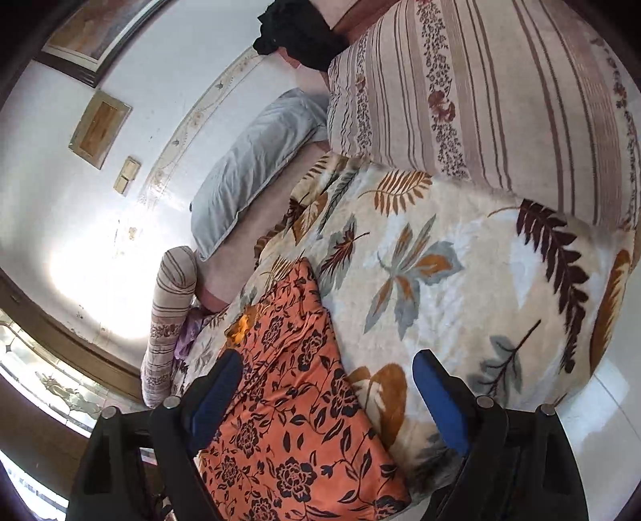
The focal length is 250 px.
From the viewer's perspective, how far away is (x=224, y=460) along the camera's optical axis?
1.242 feet

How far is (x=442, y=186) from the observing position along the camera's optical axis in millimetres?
325

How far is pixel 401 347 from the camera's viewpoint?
26.0 cm

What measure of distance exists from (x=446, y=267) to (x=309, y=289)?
259 millimetres

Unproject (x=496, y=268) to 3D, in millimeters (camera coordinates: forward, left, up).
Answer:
(208, -176, 14)

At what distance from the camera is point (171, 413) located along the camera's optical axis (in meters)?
0.062

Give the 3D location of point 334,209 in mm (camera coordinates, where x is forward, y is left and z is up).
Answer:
(545, -22, 165)

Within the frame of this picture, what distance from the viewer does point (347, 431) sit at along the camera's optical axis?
0.775 feet

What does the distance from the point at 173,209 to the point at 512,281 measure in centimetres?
115.1

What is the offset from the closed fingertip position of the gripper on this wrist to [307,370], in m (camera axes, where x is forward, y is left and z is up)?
(0.225, 0.028, -0.095)

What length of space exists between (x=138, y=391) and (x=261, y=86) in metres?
1.722

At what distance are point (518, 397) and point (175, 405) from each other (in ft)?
0.793

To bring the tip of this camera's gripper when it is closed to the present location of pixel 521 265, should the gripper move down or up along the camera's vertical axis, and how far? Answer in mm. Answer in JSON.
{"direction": "up", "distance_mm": 54}

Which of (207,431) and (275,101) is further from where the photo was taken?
(275,101)

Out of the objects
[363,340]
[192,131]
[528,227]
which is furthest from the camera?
[192,131]

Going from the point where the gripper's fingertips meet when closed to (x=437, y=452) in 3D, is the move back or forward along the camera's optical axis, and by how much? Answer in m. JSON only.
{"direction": "forward", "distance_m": 0.048}

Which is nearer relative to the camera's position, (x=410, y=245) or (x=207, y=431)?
(x=207, y=431)

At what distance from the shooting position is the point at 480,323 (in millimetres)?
201

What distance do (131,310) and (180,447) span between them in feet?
4.819

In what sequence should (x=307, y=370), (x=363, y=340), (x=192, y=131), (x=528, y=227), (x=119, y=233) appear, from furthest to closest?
(x=119, y=233)
(x=192, y=131)
(x=307, y=370)
(x=363, y=340)
(x=528, y=227)

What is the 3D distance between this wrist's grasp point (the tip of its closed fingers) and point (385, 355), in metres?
0.165

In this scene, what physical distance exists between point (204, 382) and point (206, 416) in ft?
0.045

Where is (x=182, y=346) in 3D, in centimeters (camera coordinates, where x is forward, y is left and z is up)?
(81.2, 54.7, -24.6)

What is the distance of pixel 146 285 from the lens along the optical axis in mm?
1028

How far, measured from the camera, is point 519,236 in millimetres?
195

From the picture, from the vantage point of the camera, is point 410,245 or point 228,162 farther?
point 228,162

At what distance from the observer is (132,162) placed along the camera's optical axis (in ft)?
2.399
